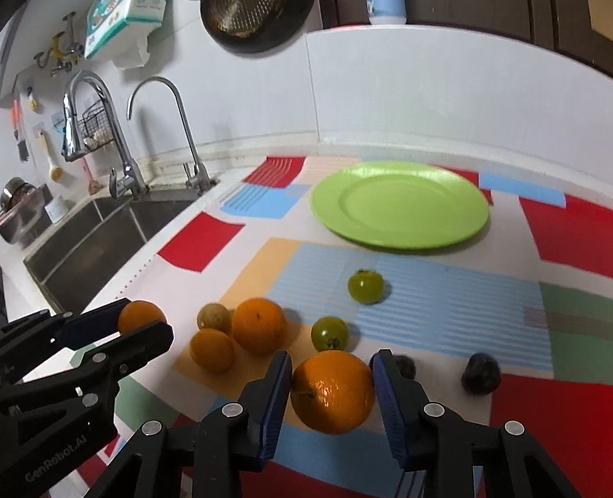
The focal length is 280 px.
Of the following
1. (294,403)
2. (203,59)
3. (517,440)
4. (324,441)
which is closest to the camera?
(517,440)

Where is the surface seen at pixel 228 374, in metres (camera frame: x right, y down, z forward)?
(-0.060, 0.091, 0.187)

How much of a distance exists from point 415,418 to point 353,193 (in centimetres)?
32.5

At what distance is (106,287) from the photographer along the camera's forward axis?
12.31 inches

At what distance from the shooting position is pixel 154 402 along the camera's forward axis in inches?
6.80

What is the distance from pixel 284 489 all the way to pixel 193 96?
2.177 feet

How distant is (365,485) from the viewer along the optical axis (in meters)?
0.111

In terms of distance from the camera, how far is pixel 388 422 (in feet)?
0.241

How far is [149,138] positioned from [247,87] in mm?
373

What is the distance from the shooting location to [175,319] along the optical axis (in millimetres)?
241

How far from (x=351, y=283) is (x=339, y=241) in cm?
8.6

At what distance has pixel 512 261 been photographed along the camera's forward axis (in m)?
0.228

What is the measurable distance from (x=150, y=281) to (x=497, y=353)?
0.354m

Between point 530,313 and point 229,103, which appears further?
point 229,103

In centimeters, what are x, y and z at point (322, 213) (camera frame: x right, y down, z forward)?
(1.8, -4.0, 31.3)

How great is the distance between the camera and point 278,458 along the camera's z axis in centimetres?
13.3

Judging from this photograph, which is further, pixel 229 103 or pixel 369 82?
pixel 229 103

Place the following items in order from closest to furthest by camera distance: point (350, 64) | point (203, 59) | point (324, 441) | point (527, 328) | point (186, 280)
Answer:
point (324, 441), point (527, 328), point (186, 280), point (350, 64), point (203, 59)

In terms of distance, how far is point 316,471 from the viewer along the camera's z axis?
0.403 feet

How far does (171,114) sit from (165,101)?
0.040 meters

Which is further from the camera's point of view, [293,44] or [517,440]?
[293,44]

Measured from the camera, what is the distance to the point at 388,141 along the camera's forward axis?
1.385 ft

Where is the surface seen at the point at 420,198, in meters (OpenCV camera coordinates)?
(0.144, -0.067, 0.333)
